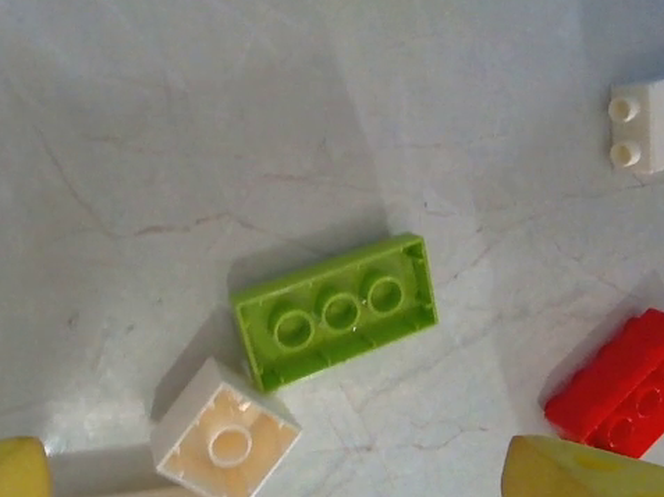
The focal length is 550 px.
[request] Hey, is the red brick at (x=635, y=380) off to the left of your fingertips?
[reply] Nope
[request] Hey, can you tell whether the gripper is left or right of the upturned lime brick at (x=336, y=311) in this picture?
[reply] Left
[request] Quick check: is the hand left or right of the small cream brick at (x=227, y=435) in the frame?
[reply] Right
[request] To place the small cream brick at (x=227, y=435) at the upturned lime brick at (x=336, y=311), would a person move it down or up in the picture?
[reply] Up
